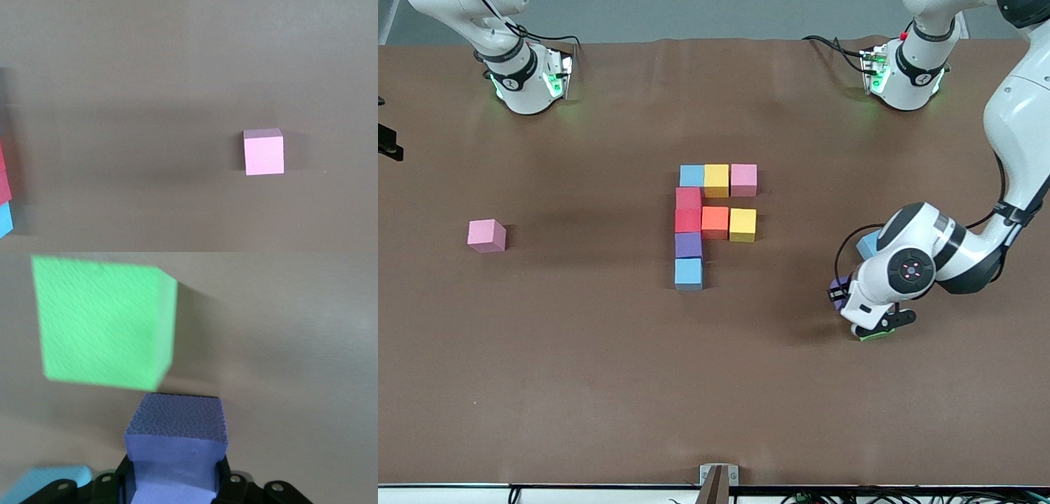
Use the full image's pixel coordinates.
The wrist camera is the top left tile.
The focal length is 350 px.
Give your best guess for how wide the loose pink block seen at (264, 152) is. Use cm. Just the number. 6.2
